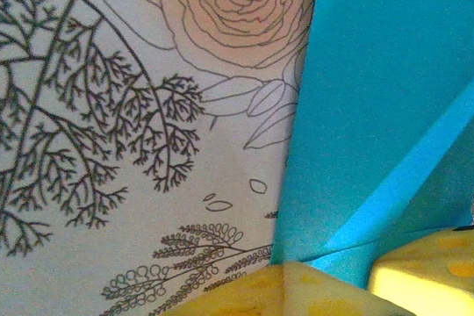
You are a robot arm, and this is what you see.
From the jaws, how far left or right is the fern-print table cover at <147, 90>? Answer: Left: 2.6 cm.
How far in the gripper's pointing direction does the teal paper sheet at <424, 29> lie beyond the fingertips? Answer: Roughly 3.0 cm.
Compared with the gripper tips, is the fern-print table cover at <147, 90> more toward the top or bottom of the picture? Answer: Top.
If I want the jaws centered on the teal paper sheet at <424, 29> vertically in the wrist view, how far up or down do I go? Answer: Up: 6.2 cm.
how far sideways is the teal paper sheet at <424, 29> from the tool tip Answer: Right: 3.8 cm.
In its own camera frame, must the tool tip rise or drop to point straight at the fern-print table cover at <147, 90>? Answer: Up.
